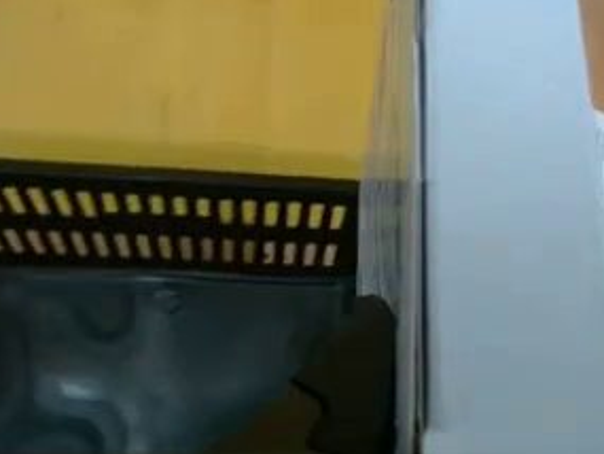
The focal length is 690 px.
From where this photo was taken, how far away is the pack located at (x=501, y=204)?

around 57 millimeters

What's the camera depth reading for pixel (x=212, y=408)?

around 229 millimeters

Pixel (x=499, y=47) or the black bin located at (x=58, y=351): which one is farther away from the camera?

the black bin located at (x=58, y=351)

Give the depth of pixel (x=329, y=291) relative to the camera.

around 245 millimeters

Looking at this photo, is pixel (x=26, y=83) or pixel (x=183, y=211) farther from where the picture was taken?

pixel (x=26, y=83)

